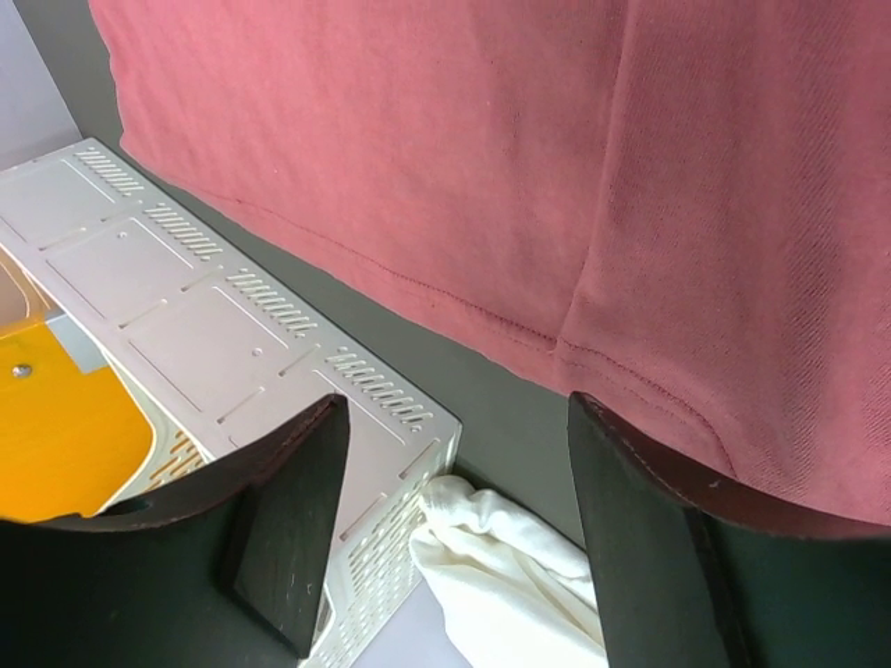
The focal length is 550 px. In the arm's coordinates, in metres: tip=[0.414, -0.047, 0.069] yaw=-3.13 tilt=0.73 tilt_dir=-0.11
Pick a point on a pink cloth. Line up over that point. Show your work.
Pink cloth: pixel (627, 195)
Spot straight below the gripper: (552, 318)
Error right in the picture ~ 0.018 m
Error up in the picture ~ 0.054 m
Picture right, in the arm's axes = (cos(yaw), sin(yaw)) = (cos(-3.13), sin(-3.13)) = (-1.000, -0.012)
Picture up, in the arm's axes = (-sin(yaw), cos(yaw)) = (0.012, -1.000)
Move = error right * picture right + error up * picture up = 0.018 * (-1.000, -0.012) + 0.054 * (0.012, -1.000) = (-0.017, -0.054) m
New position = tip + move = (0.414, -0.047) + (-0.017, -0.054) = (0.397, -0.101) m
Distance to move = sqrt((-0.017)**2 + (-0.054)**2) = 0.057 m
Lined up to begin with (within 0.02 m)? 0.057 >= 0.02, so no
